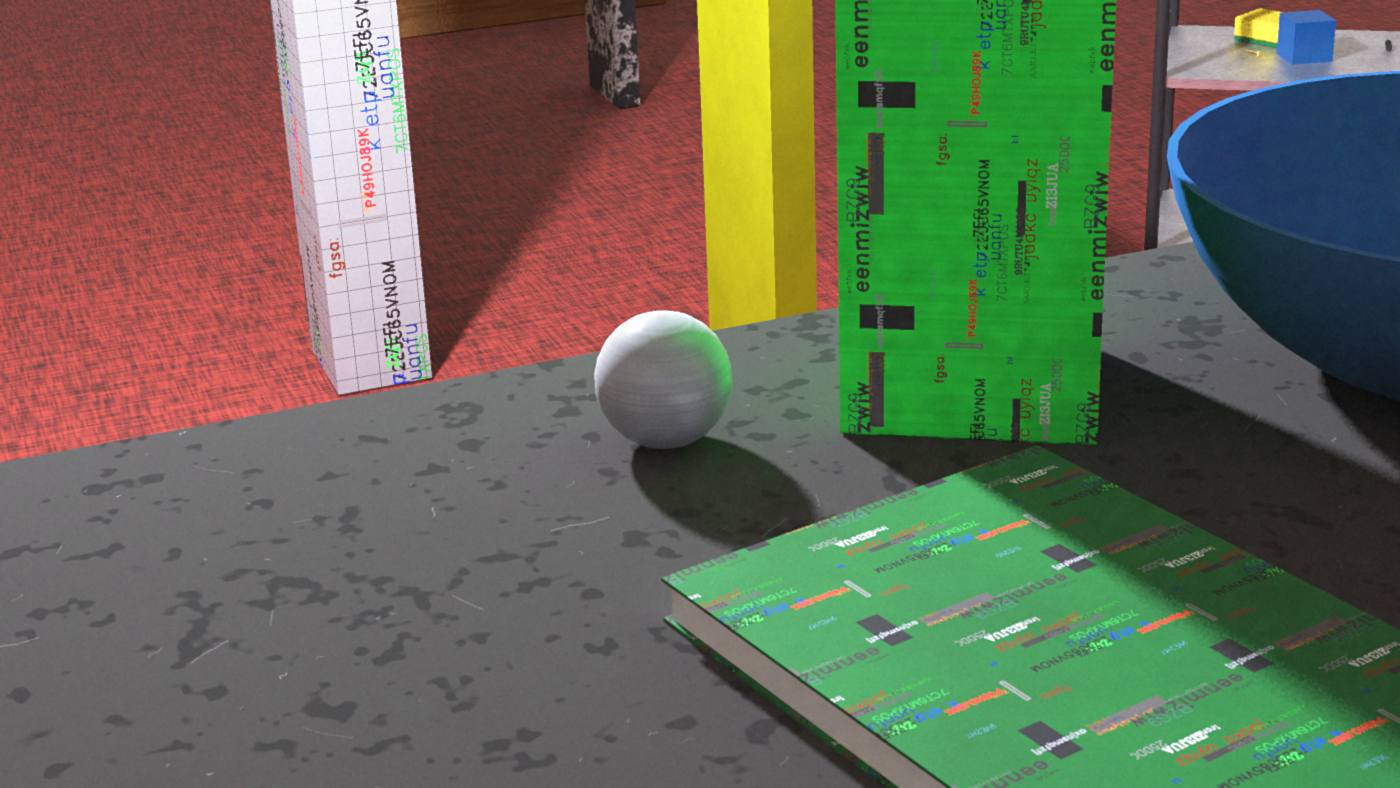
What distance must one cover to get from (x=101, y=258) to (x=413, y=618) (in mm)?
2407

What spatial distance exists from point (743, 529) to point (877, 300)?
0.081m

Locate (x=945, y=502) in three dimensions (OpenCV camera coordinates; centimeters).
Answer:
(6.4, 2.8, 56.6)

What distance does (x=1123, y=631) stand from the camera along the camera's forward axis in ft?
1.652

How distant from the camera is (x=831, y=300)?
8.551ft

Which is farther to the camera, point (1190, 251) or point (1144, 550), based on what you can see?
point (1190, 251)

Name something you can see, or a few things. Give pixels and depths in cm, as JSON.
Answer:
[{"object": "ball", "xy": [663, 379], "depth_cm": 60.6}]

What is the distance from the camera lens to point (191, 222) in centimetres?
295.0

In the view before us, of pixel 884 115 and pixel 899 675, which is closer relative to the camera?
pixel 899 675

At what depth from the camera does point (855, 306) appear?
61.7 cm

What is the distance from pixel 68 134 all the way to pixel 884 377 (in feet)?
9.633

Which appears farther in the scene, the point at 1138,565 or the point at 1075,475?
the point at 1075,475

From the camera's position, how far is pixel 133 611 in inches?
21.82

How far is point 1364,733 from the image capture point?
18.17 inches

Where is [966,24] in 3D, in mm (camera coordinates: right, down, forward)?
(71, -98, 577)

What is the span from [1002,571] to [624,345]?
0.138 meters

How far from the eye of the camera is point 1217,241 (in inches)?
24.42

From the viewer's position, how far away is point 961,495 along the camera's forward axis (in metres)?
0.569
